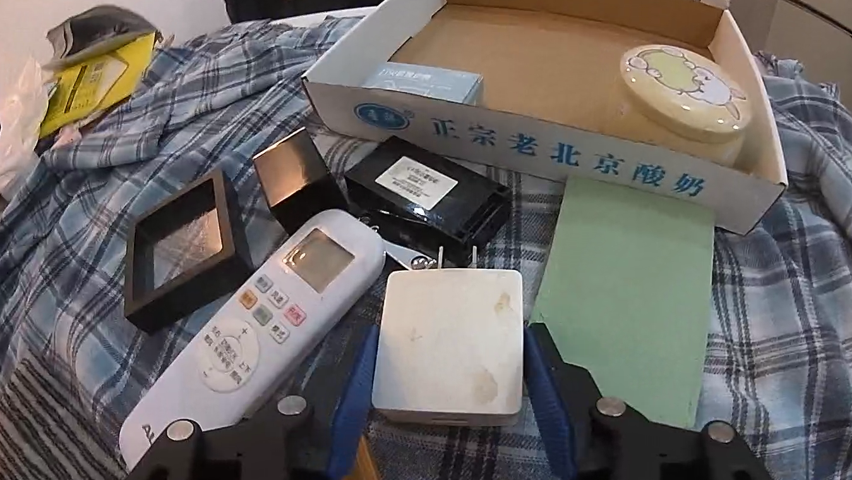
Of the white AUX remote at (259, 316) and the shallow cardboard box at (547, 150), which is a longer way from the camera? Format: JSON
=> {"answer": "shallow cardboard box"}
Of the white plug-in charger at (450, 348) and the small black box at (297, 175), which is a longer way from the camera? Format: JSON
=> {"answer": "small black box"}
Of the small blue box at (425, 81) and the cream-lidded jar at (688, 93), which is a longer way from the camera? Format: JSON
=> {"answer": "small blue box"}
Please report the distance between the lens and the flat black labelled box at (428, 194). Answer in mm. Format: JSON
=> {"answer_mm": 158}
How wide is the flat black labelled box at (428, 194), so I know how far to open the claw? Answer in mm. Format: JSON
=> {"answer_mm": 43}
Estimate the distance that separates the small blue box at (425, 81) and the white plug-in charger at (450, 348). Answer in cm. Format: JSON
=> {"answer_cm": 14.9}
